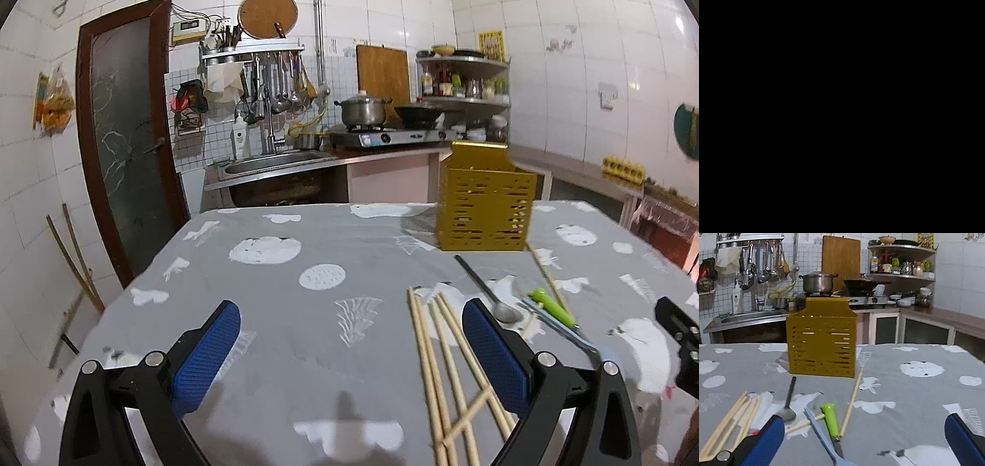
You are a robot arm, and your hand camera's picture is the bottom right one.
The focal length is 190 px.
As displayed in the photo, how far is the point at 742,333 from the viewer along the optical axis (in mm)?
1139

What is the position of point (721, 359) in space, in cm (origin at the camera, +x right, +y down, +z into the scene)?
(-36.4, 2.6, 50.3)

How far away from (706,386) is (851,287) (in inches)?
57.95

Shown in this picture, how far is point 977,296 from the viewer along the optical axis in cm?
144.8

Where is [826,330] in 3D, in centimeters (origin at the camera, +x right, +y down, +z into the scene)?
(-3.2, -4.0, 39.9)

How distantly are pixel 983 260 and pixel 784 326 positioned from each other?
180.0cm

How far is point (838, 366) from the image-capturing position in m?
0.419

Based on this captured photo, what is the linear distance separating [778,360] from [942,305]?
187.6 cm

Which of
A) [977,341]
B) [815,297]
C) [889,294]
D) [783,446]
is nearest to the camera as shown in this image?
[783,446]

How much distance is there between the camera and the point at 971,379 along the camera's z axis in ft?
1.272

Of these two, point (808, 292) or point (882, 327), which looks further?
point (882, 327)

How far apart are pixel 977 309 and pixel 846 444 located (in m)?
1.840

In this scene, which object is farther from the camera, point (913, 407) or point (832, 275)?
point (832, 275)

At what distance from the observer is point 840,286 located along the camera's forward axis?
1871 millimetres

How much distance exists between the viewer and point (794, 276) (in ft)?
5.318

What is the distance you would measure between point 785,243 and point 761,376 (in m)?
1.540

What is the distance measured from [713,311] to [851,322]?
5.064 feet

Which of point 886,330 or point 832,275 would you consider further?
point 886,330

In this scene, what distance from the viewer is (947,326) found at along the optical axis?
1.237 metres

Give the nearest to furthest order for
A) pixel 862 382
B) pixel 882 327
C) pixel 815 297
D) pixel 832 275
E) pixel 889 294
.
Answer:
pixel 862 382
pixel 815 297
pixel 832 275
pixel 882 327
pixel 889 294

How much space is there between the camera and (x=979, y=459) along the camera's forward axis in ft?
0.183

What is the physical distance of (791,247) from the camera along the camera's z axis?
156.5 cm

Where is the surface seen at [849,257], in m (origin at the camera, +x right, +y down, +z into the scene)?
(0.061, -0.945, 1.849)
